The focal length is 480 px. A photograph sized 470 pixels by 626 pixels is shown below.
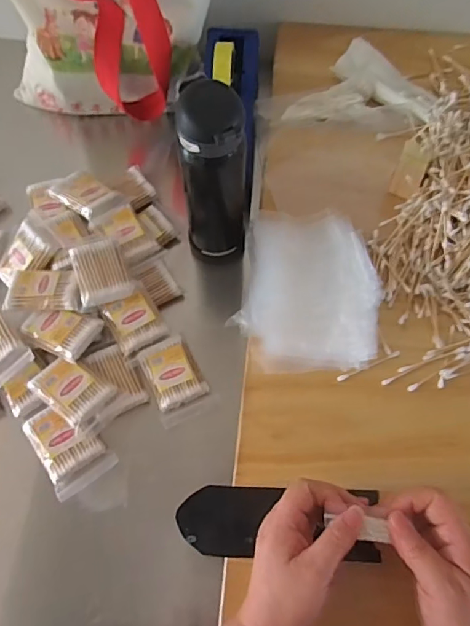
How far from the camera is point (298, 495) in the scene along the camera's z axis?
0.358 meters

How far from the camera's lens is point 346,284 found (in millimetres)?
487

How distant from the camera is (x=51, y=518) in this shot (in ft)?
1.517

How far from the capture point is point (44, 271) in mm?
545

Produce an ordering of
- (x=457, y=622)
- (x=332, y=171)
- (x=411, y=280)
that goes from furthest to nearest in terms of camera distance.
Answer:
1. (x=332, y=171)
2. (x=411, y=280)
3. (x=457, y=622)

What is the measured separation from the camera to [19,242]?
56.4 cm

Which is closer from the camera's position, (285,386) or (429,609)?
(429,609)

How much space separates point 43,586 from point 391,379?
39.0 centimetres

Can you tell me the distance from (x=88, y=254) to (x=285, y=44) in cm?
39.6

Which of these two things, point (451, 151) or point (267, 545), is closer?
point (267, 545)

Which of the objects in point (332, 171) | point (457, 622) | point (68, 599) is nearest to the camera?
point (457, 622)

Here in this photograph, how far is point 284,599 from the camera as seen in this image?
1.031 ft

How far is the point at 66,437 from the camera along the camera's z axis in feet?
1.591

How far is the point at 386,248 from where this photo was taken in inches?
20.87

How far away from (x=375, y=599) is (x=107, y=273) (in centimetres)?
41.7

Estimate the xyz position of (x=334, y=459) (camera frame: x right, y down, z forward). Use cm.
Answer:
(9.3, 13.9, 43.3)

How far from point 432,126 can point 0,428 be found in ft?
1.910

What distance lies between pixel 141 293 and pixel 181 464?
0.194 metres

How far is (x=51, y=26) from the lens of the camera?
0.586 m

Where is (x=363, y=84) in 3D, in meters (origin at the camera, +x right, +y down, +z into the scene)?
(0.159, -0.278, 0.603)

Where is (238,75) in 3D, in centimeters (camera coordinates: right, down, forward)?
(0.6, -27.8, 58.6)

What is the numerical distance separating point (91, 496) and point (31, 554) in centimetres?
7.6

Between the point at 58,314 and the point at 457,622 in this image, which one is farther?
the point at 58,314
